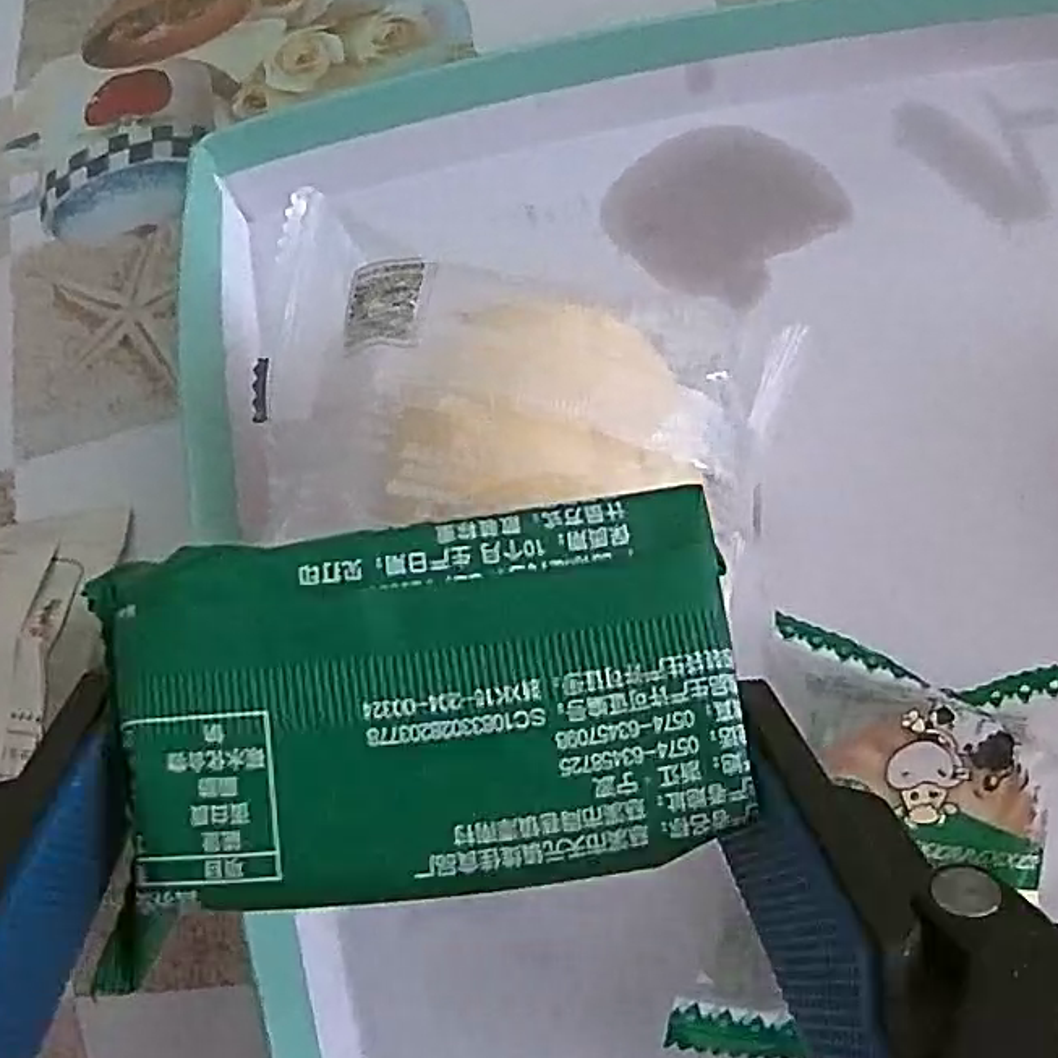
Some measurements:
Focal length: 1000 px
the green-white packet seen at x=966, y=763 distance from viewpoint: 14.0 centimeters.
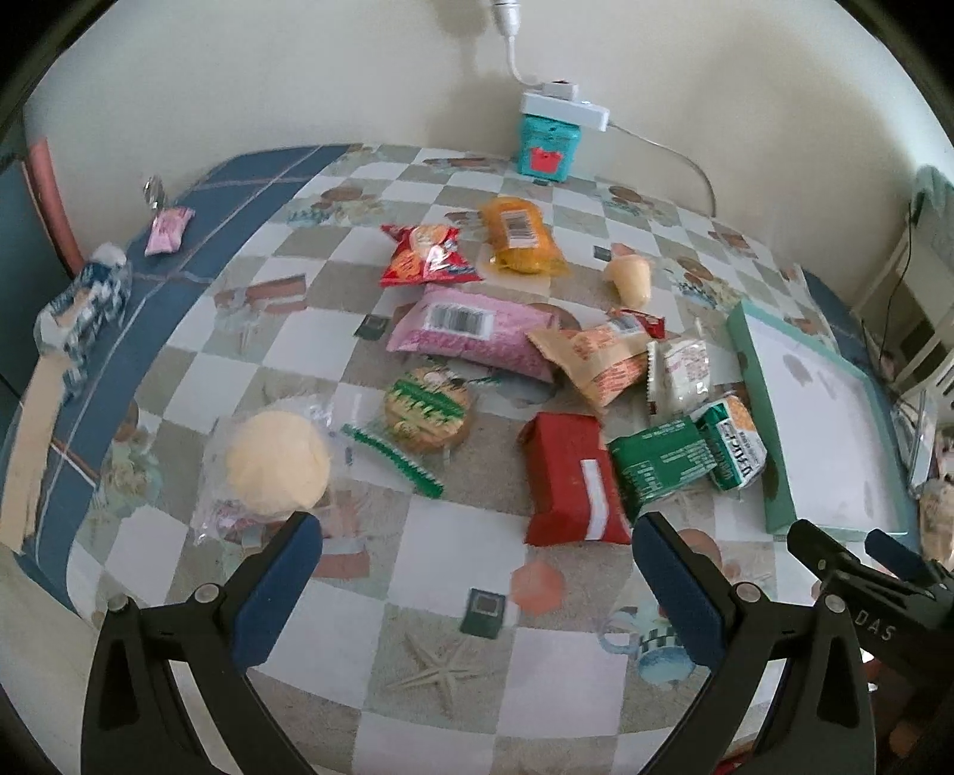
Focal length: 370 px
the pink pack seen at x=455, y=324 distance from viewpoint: 21.6 centimeters.
